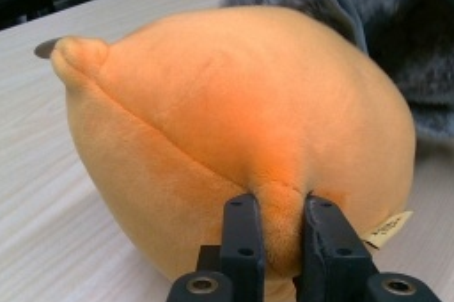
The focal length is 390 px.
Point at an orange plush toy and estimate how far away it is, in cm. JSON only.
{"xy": [233, 105], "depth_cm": 9.9}
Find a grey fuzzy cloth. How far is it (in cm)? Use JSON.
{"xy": [447, 70], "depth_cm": 18.8}
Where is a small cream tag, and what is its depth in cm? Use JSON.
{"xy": [378, 237], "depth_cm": 14.9}
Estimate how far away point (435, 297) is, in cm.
6.6
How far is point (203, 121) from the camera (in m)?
0.101
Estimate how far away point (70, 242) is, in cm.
19.8
